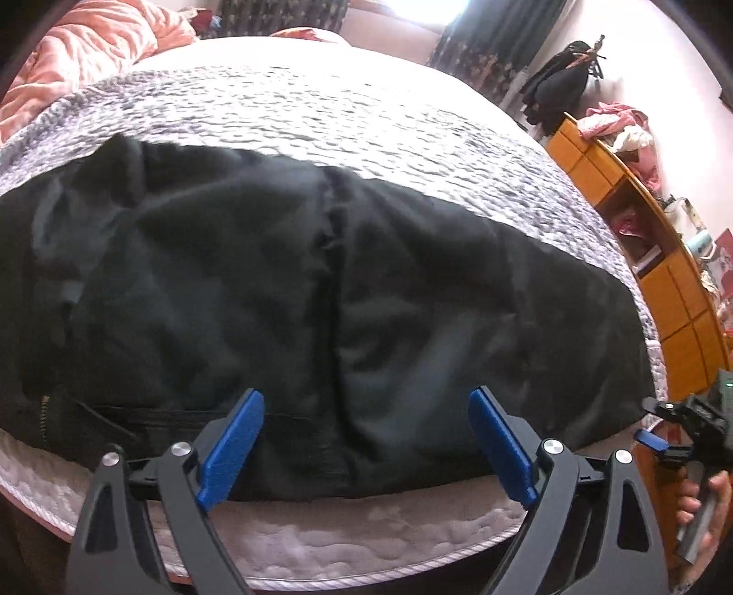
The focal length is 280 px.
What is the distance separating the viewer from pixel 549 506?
1.69 inches

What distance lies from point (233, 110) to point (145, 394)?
1.104 feet

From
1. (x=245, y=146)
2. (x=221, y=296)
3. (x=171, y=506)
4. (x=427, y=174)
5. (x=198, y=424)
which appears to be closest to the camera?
(x=171, y=506)

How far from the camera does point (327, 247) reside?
0.147 m

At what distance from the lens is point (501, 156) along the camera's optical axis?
0.414 meters

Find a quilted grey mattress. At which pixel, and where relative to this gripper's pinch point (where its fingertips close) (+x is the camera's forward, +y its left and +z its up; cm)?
[348, 119], offset (16.7, 2.2, 27.9)

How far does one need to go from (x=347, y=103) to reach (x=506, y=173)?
26.8cm

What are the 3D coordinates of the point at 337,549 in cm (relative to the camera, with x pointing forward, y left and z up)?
(10.7, 1.5, -12.4)

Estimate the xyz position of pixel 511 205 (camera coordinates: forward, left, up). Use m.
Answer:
(0.310, -0.187, 0.137)

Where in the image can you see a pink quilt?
(92, 51)

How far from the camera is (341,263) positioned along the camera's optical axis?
145 millimetres

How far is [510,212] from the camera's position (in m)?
0.300

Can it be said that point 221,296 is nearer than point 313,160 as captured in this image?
Yes

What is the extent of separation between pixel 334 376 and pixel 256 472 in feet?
0.192

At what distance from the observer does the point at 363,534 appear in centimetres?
11.5

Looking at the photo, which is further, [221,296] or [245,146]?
[245,146]

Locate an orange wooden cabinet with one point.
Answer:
(664,284)

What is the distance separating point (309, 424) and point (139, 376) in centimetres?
8.4

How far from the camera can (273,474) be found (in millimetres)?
106

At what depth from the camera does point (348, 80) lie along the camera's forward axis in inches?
16.63
